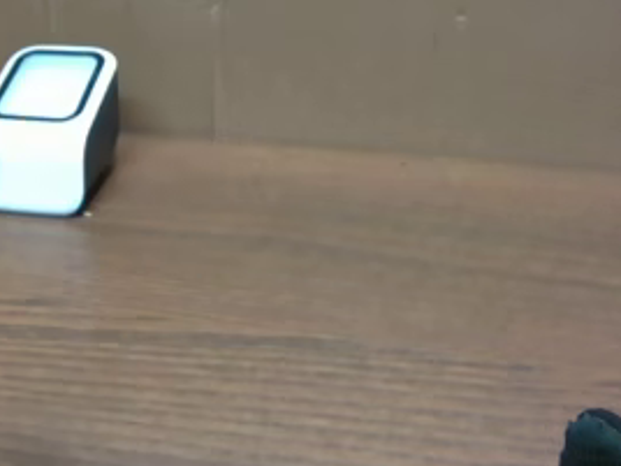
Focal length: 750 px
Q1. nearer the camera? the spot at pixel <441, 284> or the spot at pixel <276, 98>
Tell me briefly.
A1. Should be the spot at pixel <441, 284>.

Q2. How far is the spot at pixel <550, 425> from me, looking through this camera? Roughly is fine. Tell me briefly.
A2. Looks like 37 cm.

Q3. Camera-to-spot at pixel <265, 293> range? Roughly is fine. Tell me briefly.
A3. 45 cm, roughly.

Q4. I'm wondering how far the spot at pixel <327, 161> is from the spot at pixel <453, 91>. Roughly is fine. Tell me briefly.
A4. Best guess: 11 cm.

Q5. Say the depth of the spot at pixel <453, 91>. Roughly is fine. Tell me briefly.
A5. About 60 cm from the camera.

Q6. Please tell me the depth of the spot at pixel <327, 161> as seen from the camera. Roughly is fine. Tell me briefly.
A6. 61 cm, roughly.

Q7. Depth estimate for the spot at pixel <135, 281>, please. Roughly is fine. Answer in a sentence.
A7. The spot at pixel <135, 281> sits about 45 cm away.

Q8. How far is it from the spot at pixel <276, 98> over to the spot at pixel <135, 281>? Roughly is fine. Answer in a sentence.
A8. It's about 24 cm.

